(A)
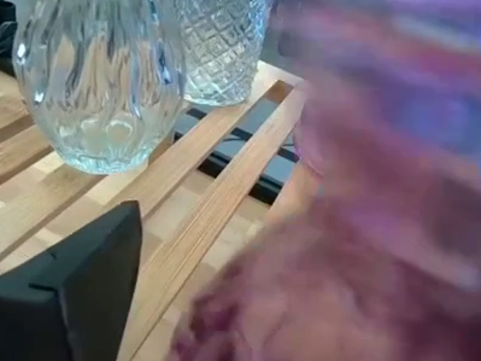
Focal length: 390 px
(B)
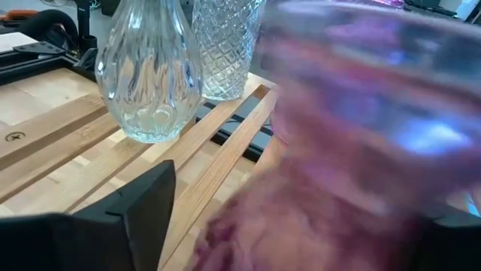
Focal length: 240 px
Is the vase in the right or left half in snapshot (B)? left
